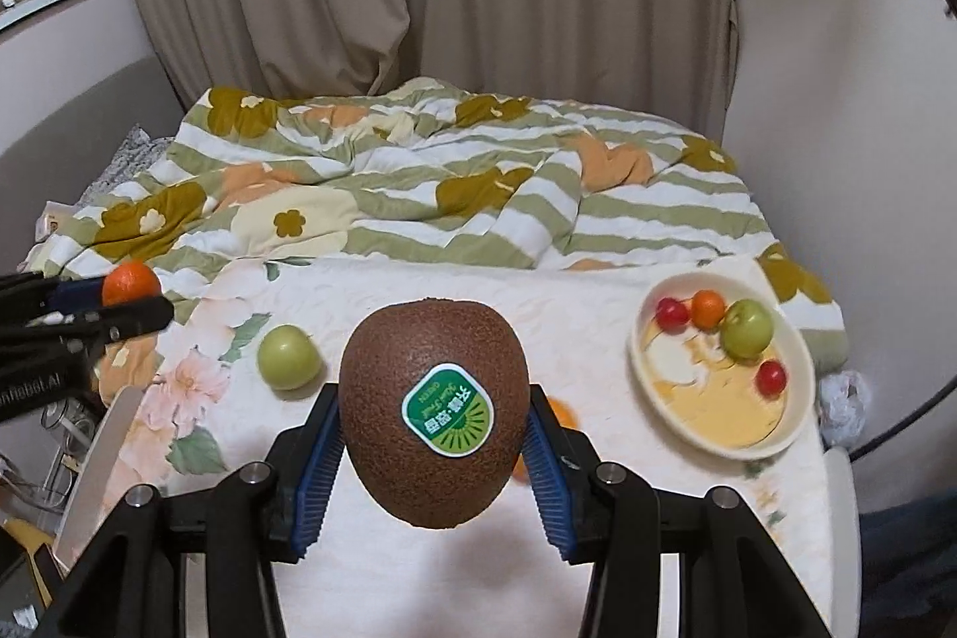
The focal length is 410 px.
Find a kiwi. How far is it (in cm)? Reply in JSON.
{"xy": [433, 377], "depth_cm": 9.1}
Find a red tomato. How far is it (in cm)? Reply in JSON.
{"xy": [672, 314], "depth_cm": 31.6}
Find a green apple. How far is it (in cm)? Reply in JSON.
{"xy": [745, 329], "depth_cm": 27.4}
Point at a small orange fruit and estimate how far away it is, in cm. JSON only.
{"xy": [132, 281], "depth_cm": 15.9}
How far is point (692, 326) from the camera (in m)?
0.33
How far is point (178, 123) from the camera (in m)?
1.32
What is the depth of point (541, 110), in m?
1.06
